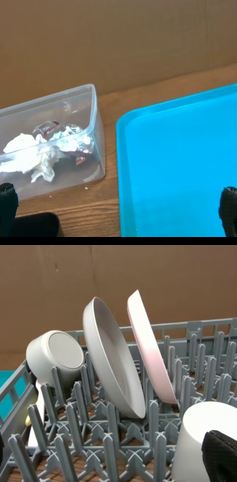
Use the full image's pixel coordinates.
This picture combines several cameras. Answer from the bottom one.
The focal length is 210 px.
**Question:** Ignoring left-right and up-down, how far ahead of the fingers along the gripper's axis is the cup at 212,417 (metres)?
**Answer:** 0.082 metres from the fingertips.

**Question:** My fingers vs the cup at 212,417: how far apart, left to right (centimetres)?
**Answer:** 9.9 centimetres to the right, approximately.

